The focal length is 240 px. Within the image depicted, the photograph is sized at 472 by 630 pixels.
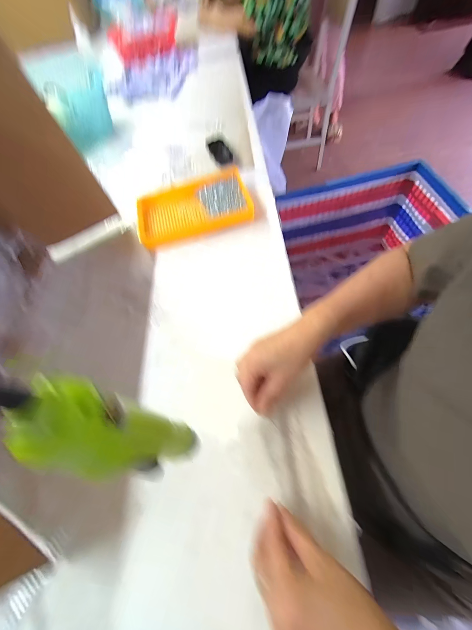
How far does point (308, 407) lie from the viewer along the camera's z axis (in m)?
0.339

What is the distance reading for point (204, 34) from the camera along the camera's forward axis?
1.103 metres

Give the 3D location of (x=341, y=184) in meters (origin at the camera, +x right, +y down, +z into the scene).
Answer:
(0.440, -0.545, 1.022)

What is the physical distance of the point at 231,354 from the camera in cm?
44.9

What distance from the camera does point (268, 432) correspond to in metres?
0.327

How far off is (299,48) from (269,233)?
1.373 meters

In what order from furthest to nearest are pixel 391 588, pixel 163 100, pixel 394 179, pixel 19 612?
pixel 394 179 > pixel 163 100 > pixel 391 588 > pixel 19 612

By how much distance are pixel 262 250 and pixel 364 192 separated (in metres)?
0.851

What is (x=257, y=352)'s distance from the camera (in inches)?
11.71

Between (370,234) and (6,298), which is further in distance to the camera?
(370,234)

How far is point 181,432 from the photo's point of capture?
22.9cm

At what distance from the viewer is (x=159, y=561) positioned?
0.287 metres

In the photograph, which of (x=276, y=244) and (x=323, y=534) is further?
(x=276, y=244)

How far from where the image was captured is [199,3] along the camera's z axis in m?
1.036

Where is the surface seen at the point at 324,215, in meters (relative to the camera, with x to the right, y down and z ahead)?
(0.413, -0.467, 1.143)

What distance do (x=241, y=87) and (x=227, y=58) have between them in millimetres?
395

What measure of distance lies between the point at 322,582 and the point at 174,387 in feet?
0.943

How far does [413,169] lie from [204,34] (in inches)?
43.44

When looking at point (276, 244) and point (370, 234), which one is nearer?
point (276, 244)

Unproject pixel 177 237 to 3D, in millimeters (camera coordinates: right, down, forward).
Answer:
(-119, -158, 498)

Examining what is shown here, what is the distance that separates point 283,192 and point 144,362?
119.1cm

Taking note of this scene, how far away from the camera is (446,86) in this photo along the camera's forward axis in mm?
1772

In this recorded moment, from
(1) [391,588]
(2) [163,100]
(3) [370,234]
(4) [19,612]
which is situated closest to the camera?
(4) [19,612]
